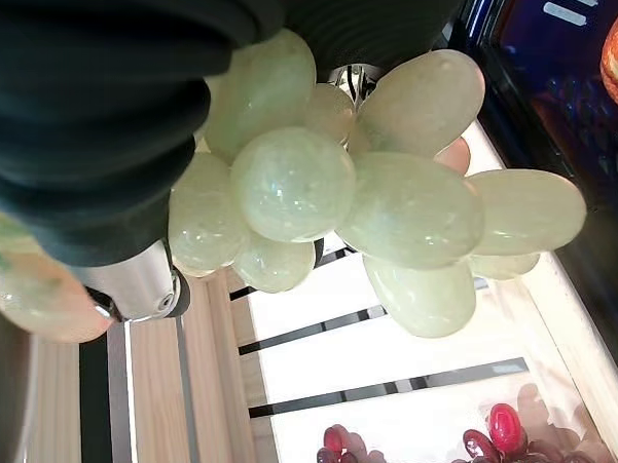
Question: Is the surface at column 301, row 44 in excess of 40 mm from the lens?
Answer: yes

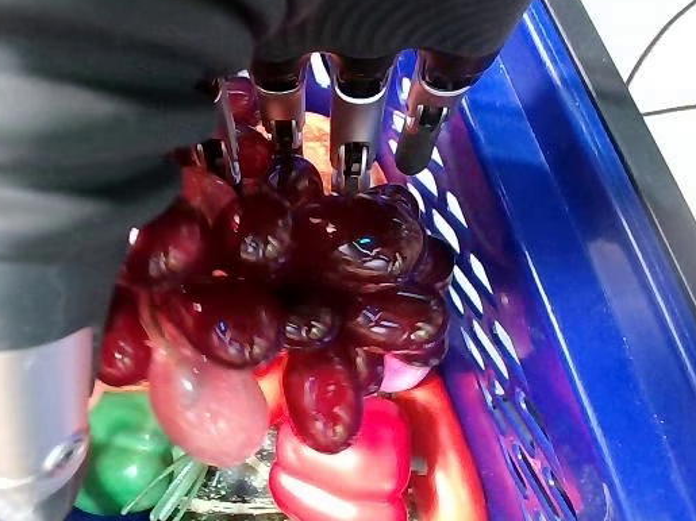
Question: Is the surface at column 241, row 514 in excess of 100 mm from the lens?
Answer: yes

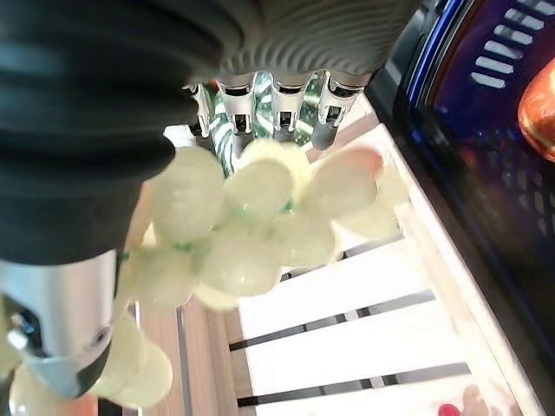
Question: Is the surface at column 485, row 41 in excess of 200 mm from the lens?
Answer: yes

